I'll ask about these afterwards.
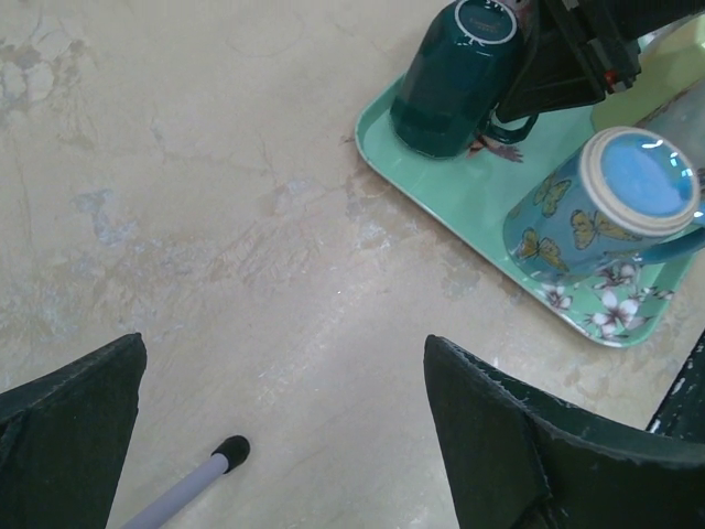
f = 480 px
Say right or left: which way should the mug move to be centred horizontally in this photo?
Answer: left
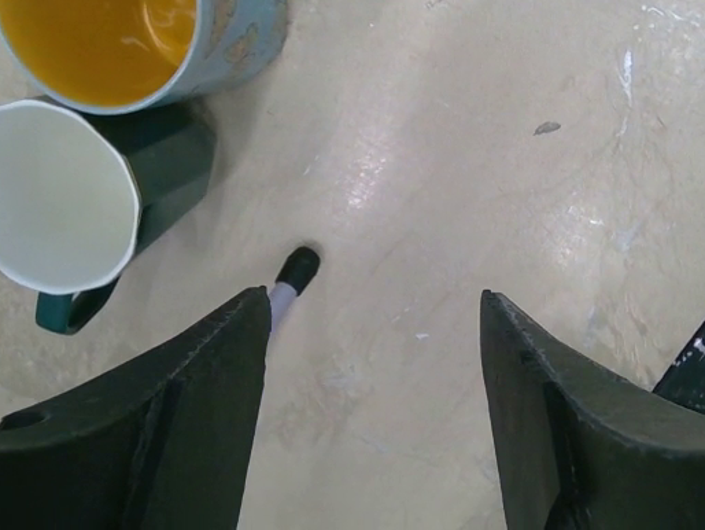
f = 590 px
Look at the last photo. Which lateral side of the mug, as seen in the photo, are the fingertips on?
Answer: right
